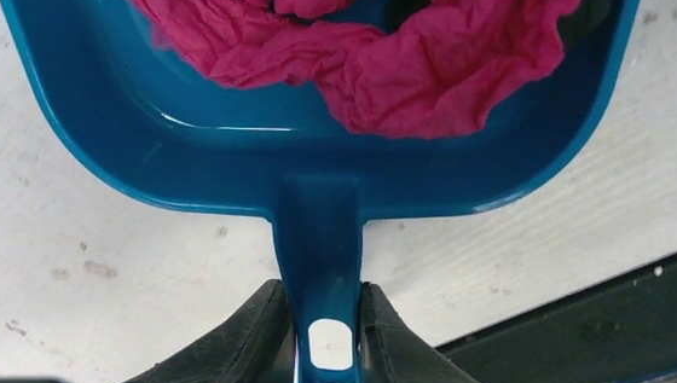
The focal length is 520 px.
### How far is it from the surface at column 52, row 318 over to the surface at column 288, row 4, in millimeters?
roughly 172 millimetres

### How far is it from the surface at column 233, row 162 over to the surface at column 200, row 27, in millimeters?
roughly 31 millimetres

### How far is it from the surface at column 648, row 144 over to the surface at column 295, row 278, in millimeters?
roughly 103 millimetres

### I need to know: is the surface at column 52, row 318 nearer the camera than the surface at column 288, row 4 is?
no

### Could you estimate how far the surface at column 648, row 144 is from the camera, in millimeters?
roughly 144 millimetres

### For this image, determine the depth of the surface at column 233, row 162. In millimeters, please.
roughly 127 millimetres

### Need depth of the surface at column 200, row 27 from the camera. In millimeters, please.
roughly 113 millimetres

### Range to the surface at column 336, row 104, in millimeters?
roughly 112 millimetres

